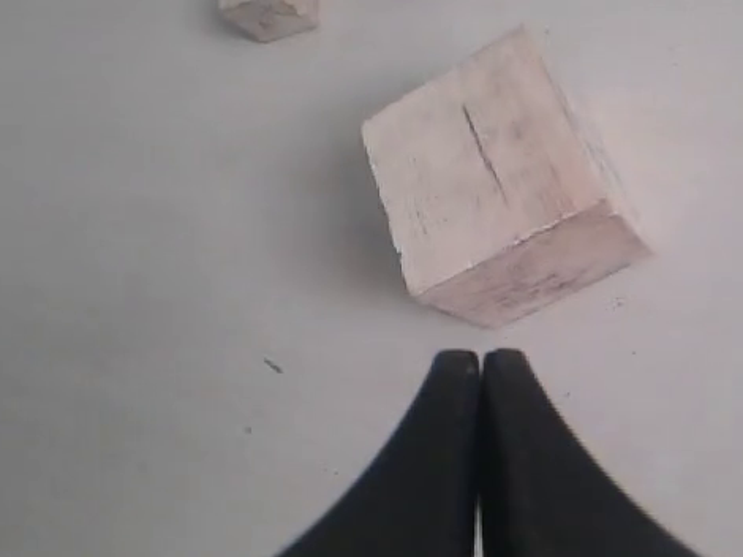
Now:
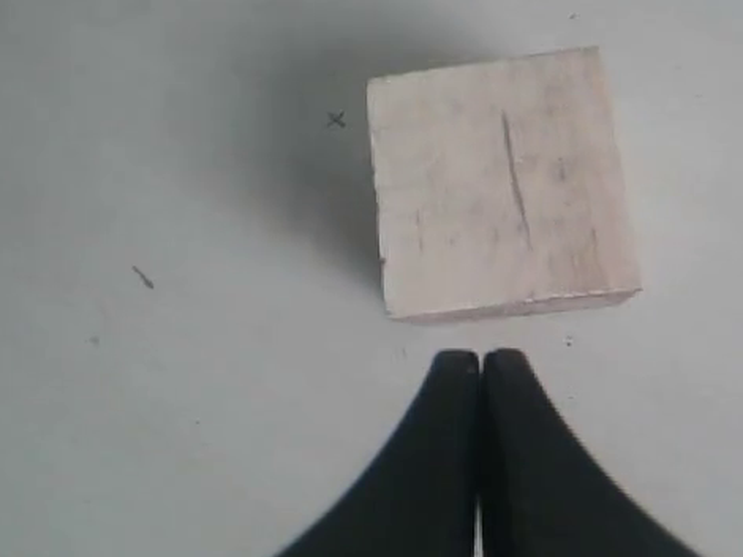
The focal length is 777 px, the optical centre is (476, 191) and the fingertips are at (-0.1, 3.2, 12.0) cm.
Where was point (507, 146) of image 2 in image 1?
[471, 130]
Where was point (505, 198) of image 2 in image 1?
[478, 170]
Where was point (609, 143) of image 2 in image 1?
[551, 96]
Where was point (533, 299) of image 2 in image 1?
[520, 240]
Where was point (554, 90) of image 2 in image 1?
[497, 73]
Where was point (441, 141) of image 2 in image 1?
[422, 147]
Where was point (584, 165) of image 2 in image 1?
[534, 120]
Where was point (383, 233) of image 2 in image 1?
[395, 234]
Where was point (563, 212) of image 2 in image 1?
[526, 163]
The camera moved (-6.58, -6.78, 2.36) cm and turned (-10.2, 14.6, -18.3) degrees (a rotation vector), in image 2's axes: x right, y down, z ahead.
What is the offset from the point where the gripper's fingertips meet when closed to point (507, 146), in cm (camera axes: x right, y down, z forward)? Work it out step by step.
Match in image 1: (471, 130)
Lens distortion: small
Corrected for the turn = (471, 130) rotated by (10.2, -14.6, 18.3) degrees = (312, -46)
Parallax in x = 312 - 507 = -195 px
Pixels from centre = 312 - 476 = -164 px
Depth = (focal length * move right - pixels from centre * move ahead) / parallax = (777 * (-6.58) - (-164) * 2.36) / (-195) = (-5112.66 - (-387.04)) / (-195) = -4725.62 / (-195) = 24.2 cm
Right of the camera = (x - centre x) * depth / focal length = (507 - 476) * 24.2 / 777 = 1.0 cm
Down from the camera = (y - centre y) * depth / focal length = (146 - 191) * 24.2 / 777 = -1.4 cm
Offset = (right, down, depth) - fingertips = (1.0, -1.4, 24.2) - (-0.1, 3.2, 12.0) = (1.1, -4.6, 12.2) cm
Between the fingers? no
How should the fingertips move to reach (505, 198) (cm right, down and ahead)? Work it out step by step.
Match in image 1: (478, 170)
Lens distortion: small
Corrected for the turn = (478, 170) rotated by (10.2, -14.6, 18.3) degrees = (306, -3)
Parallax in y = -3 - 198 = -201 px
Pixels from centre = -3 - 191 = -194 px
Depth = (focal length * move down - pixels from centre * move ahead) / parallax = (777 * (-6.78) - (-194) * 2.36) / (-201) = (-5268.06 - (-457.84)) / (-201) = -4810.22 / (-201) = 23.9 cm
Right of the camera = (x - centre x) * depth / focal length = (505 - 476) * 23.9 / 777 = 0.9 cm
Down from the camera = (y - centre y) * depth / focal length = (198 - 191) * 23.9 / 777 = 0.2 cm
Offset = (right, down, depth) - fingertips = (0.9, 0.2, 23.9) - (-0.1, 3.2, 12.0) = (1.0, -3.0, 11.9) cm
Between the fingers? no
